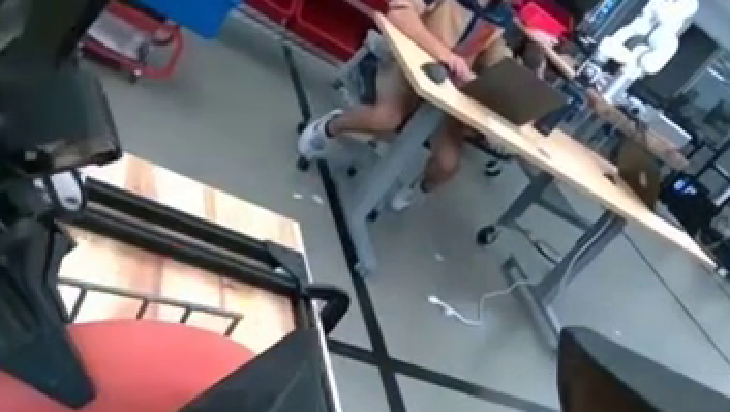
**Does the point at (298, 98) lie beyond 7 meters of the camera? (Y/N)**
N

**how far past the point at (402, 352) is the point at (544, 307), depth-wise
Answer in metres.**
0.91 meters

**Camera-wise, the point at (445, 369) or the point at (362, 158), which is closer?**
the point at (445, 369)

**Next, the distance between the point at (544, 307) and the point at (298, 98). Answer in metres.**
1.75 meters

**What distance is the point at (185, 77) from the camera at (metres)?**
3.13 meters

**the depth at the point at (170, 100) (metres)?**
2.89 meters

